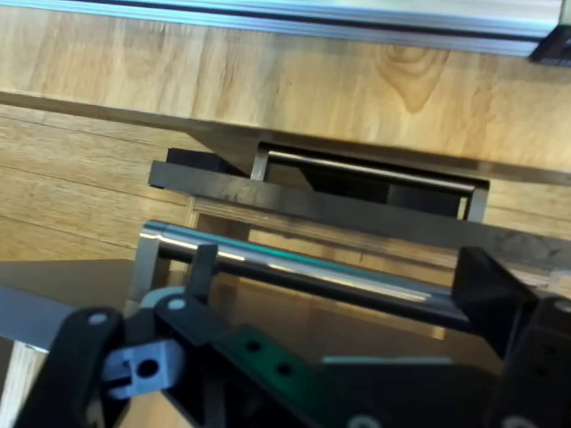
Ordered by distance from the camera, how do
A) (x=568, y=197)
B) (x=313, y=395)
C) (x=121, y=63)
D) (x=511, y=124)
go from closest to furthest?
(x=313, y=395)
(x=511, y=124)
(x=121, y=63)
(x=568, y=197)

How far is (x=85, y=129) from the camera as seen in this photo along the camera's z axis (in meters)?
1.196

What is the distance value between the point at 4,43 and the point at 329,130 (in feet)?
0.864

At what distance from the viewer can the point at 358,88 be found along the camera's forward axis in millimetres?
284

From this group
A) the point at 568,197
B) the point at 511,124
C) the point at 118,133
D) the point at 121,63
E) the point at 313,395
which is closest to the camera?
the point at 313,395

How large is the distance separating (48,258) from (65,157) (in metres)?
0.292

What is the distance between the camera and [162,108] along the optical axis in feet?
0.995

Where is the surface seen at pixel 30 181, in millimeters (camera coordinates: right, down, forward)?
(-740, -96, 1212)

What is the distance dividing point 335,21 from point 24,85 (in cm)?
23.7

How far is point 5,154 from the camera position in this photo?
4.047 feet

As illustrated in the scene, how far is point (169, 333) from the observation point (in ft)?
0.353

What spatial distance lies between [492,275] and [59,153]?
1.293 metres

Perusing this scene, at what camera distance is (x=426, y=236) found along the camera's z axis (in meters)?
0.235

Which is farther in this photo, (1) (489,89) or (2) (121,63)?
(2) (121,63)

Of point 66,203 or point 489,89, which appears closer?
point 489,89

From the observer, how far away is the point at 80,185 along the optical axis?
118.4cm

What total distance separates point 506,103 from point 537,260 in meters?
0.100

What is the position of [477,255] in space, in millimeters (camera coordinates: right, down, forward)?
(64, 14, 152)

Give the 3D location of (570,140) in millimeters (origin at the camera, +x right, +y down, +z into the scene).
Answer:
(162, -42, 263)

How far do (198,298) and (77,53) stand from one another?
0.899 ft

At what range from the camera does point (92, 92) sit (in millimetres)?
312

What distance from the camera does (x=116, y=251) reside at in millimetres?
1146

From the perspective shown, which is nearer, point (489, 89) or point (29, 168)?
point (489, 89)
